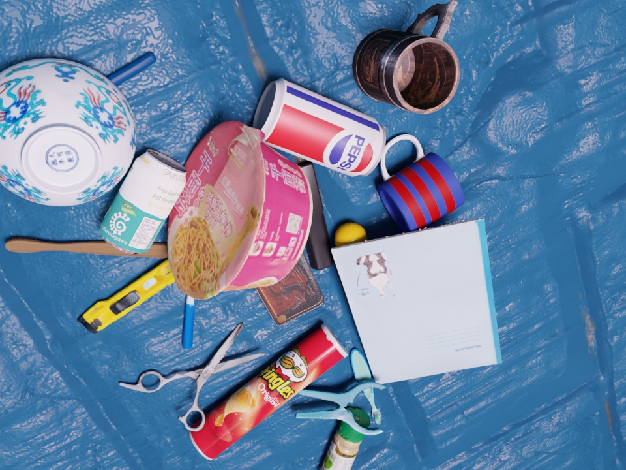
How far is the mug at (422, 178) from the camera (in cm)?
71.7
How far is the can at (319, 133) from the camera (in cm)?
64.9
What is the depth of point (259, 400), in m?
0.733
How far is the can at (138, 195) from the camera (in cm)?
62.0
